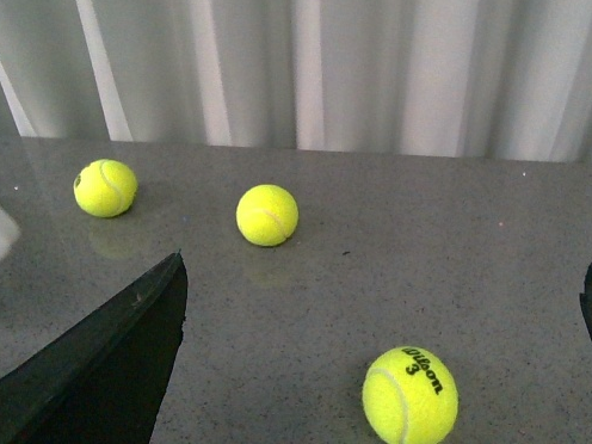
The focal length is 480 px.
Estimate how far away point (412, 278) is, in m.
0.491
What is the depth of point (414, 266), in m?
0.506
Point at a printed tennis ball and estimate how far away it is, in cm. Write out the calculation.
Position in the image: (409, 394)
Endpoints: (362, 395), (457, 395)
Apparent size = 457 − 362 = 95 px
Real size ≈ 6.5 cm
Depth = focal length × real size / apparent size = 480 × 6.5 / 95 = 32.8 cm
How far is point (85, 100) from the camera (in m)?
0.749
